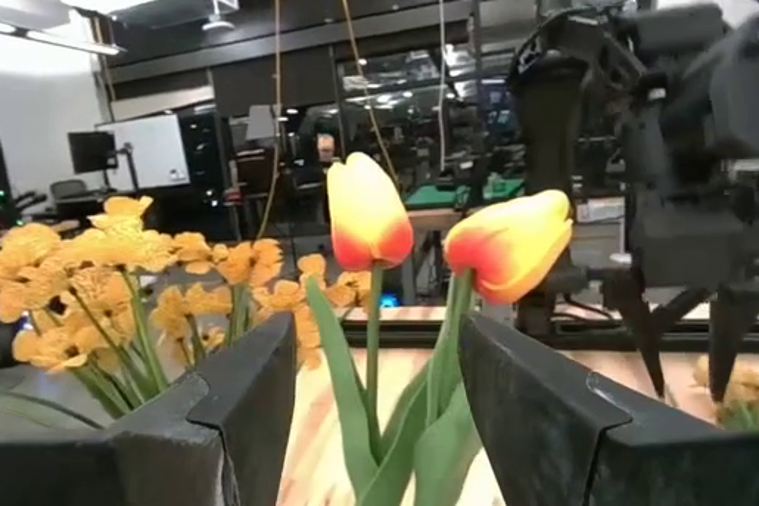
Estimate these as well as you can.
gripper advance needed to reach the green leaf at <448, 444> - 3.7 centimetres
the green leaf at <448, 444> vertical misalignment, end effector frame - 6.5 centimetres down
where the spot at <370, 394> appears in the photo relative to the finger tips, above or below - below
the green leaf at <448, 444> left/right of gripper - right
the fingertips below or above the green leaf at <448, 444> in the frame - above
